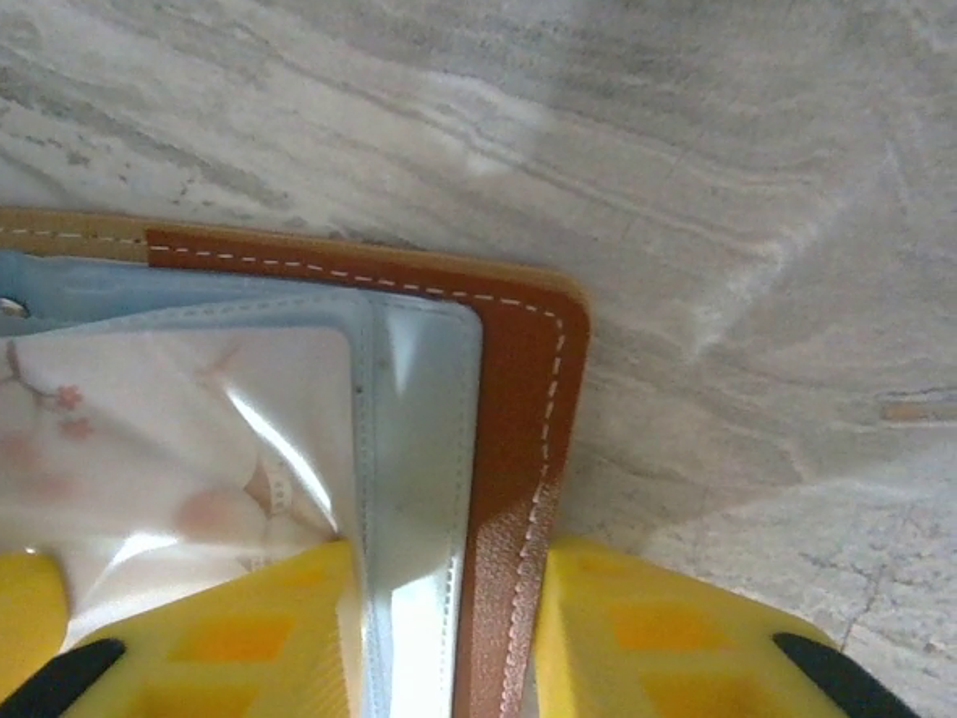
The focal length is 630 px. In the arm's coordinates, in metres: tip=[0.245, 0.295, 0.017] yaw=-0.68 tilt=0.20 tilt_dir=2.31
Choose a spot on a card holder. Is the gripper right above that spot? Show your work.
Card holder: pixel (530, 311)
Going straight down, the gripper lands at: (448, 569)
Error right in the picture ≈ 0.011 m
Error up in the picture ≈ 0.041 m
Picture right, in the arm's axes = (cos(yaw), sin(yaw)) = (cos(-0.68), sin(-0.68)) = (0.778, -0.629)
Picture up, in the arm's axes = (-sin(yaw), cos(yaw)) = (0.629, 0.778)
Move = error right · picture right + error up · picture up = 0.011 · (0.778, -0.629) + 0.041 · (0.629, 0.778) = (0.034, 0.025) m
New position = tip + move = (0.245, 0.295) + (0.034, 0.025) = (0.279, 0.320) m
Distance to move = √(0.034² + 0.025²) = 0.042 m
Lined up (within 0.02 m)? 0.042 ≥ 0.02, so no
